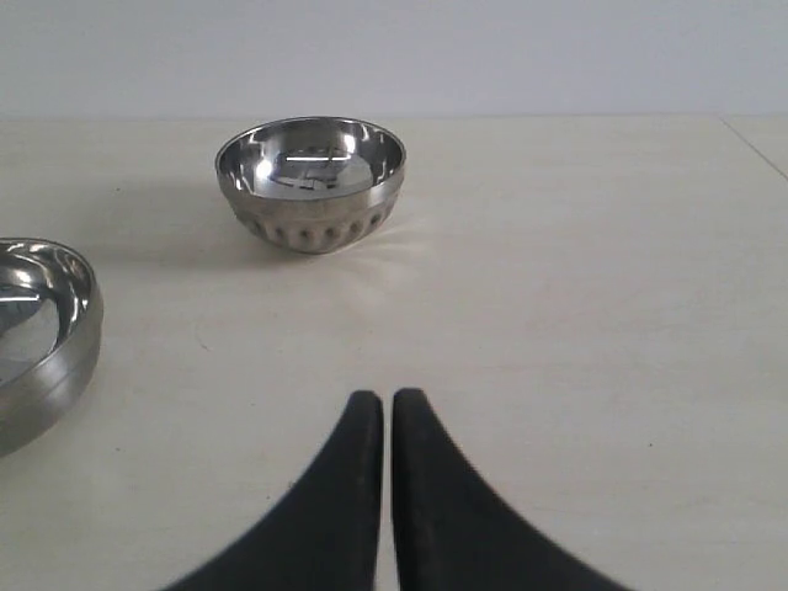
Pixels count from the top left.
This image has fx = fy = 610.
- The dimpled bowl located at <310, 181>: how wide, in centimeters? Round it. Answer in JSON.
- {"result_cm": 13}
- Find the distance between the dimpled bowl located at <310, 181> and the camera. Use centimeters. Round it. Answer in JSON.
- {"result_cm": 47}
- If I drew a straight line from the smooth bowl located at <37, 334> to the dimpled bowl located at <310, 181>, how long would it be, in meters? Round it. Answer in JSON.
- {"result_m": 0.21}
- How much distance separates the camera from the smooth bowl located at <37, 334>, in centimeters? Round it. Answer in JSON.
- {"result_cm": 37}
